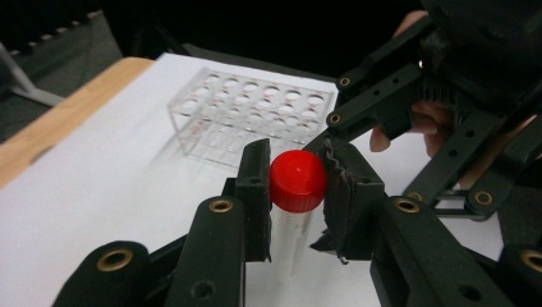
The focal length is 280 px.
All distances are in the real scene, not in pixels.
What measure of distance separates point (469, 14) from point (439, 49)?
21 millimetres

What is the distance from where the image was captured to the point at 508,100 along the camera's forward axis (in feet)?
0.36

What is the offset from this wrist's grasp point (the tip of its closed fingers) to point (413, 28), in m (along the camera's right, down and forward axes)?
(0.065, -0.073, 0.030)

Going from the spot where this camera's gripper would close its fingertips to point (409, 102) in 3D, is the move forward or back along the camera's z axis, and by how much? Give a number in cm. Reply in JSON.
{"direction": "forward", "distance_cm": 3.4}

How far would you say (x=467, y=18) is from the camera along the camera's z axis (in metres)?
0.11

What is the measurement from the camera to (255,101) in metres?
0.28

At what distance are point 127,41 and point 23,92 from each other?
2.094 feet

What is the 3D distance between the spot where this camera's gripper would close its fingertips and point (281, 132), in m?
0.14

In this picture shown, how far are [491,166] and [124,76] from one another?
529 mm

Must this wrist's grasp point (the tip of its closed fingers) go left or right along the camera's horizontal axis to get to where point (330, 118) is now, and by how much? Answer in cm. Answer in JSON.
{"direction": "right", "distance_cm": 2.2}

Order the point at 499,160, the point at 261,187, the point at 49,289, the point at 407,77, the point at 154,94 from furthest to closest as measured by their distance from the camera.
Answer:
the point at 154,94 → the point at 49,289 → the point at 407,77 → the point at 499,160 → the point at 261,187

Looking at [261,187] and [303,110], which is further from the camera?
[303,110]

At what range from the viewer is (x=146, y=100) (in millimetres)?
404

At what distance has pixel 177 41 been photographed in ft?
4.32

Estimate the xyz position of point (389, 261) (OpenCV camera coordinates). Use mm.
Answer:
(29, 26, 67)

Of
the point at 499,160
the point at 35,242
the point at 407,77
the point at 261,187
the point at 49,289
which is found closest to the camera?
the point at 261,187

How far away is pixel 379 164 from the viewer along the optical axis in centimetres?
31.5

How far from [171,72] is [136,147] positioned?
6.65 inches

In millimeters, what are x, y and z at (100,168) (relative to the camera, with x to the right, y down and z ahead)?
(-198, 16, 320)

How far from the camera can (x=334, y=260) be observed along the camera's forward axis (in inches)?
9.60

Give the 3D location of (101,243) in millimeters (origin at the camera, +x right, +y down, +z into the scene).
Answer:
(-159, 84, 259)

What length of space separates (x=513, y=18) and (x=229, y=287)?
0.409 ft

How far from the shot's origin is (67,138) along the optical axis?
0.35m

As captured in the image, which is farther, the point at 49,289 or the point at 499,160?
the point at 49,289

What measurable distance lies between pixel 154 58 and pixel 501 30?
150.7 cm

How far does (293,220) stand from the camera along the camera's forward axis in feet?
0.32

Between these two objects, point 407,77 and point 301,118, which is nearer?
point 407,77
